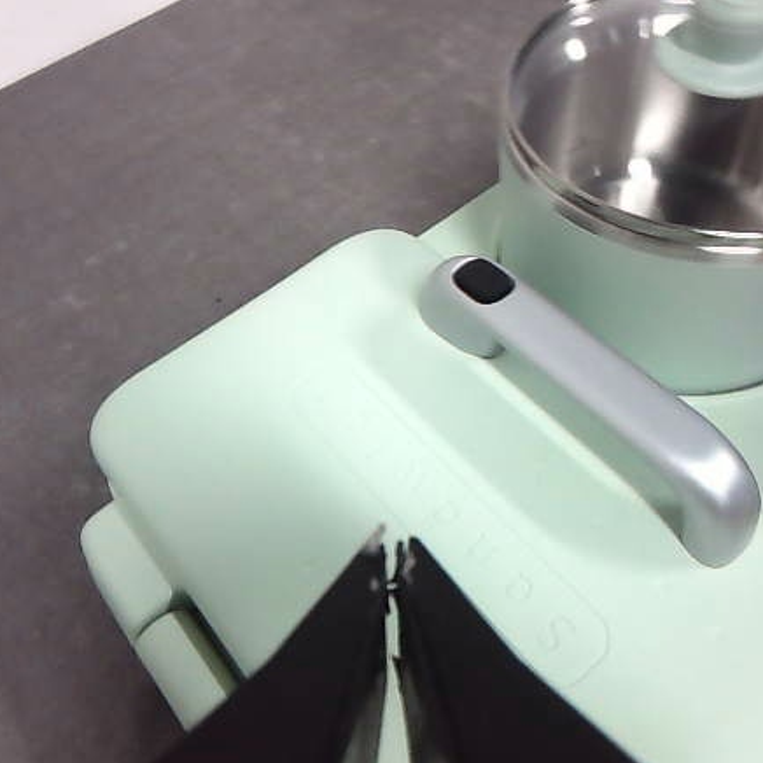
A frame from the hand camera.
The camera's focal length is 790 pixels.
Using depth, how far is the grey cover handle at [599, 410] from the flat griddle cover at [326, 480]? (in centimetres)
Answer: Best guess: 9.9cm.
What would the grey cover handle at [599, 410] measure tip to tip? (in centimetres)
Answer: I'd say 13.8cm.
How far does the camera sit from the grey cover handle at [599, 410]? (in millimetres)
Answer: I'd say 255mm.
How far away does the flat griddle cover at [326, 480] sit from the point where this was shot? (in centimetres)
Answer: Roughly 28.7cm.
